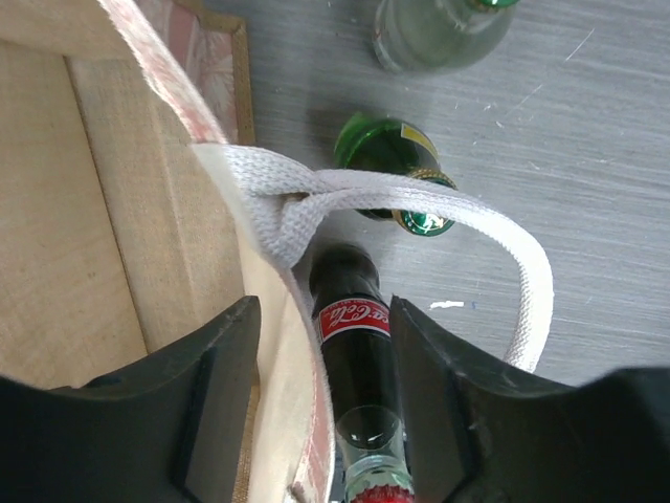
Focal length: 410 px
If I'm looking through this camera, how far away is the spot at (650, 126)? In millimetres, please. A rough figure will do. Tell me briefly.

Roughly 342 millimeters from the viewpoint.

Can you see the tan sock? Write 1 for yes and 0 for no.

0

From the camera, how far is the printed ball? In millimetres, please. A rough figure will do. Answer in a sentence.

No printed ball in view, so I can't say.

Can the camera see the dark cola bottle right now? Write 1 for yes and 0 for no.

1

What is the distance between the spot at (618, 41) and the spot at (424, 461), measured point to point? In millimetres, please. A rough figure will do. Tell me briefly.

Roughly 373 millimeters in a straight line.

